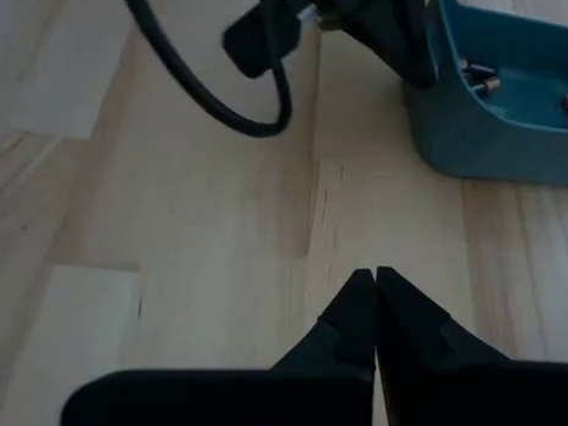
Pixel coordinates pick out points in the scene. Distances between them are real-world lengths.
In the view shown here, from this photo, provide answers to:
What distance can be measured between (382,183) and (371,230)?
0.126 feet

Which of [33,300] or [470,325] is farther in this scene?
[470,325]

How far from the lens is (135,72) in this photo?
0.281 m

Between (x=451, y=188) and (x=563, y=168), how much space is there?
0.081m

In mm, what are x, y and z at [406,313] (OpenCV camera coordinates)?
(24, 19, 74)

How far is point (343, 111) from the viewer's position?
296 mm

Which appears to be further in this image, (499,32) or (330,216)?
(499,32)

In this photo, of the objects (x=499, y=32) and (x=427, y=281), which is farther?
(x=499, y=32)

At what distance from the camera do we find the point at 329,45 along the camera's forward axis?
0.324 m

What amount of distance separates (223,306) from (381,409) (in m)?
0.103

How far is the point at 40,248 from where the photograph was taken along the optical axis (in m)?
0.222

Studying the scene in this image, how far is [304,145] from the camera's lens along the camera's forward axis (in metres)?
0.277

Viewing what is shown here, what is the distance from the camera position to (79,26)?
290 mm

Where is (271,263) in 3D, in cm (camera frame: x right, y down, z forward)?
(-0.7, 3.0, 23.7)

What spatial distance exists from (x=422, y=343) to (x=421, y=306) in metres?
0.015

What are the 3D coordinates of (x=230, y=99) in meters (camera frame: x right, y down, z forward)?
(-0.037, -0.080, 0.284)

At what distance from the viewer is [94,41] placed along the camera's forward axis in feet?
0.939

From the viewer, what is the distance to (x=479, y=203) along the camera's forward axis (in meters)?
0.280

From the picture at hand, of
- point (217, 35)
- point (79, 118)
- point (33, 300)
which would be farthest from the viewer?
point (217, 35)

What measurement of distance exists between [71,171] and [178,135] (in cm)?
6.4

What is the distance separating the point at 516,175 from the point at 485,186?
0.075 ft

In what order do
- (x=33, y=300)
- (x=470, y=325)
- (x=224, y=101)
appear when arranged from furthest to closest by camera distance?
(x=224, y=101) > (x=470, y=325) > (x=33, y=300)

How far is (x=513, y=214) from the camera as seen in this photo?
0.922 ft
